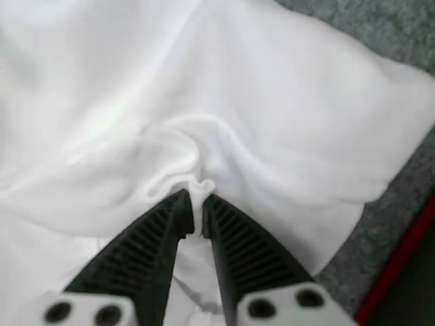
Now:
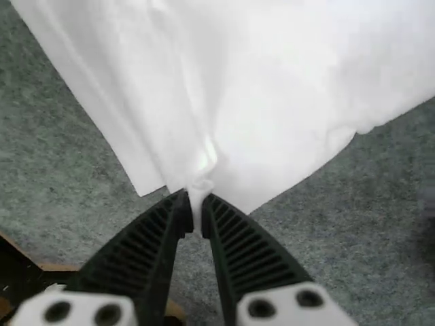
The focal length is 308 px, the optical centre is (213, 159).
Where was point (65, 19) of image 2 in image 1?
out of view
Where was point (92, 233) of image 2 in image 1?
out of view
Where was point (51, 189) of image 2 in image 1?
out of view
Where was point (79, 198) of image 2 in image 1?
out of view
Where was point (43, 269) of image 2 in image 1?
out of view
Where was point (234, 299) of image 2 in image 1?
on the gripper
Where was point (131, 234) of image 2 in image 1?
on the gripper
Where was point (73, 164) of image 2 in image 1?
out of view
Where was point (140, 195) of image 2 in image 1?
out of view
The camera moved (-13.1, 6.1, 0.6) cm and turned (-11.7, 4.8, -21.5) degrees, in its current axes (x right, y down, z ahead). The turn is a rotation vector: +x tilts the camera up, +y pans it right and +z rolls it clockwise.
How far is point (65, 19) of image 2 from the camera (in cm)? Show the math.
Same point in image 1: out of view, so can't triangulate
Estimated depth ≈ 13.1 cm
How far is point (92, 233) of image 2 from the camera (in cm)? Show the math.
Same point in image 1: out of view, so can't triangulate
Estimated depth ≈ 18.6 cm
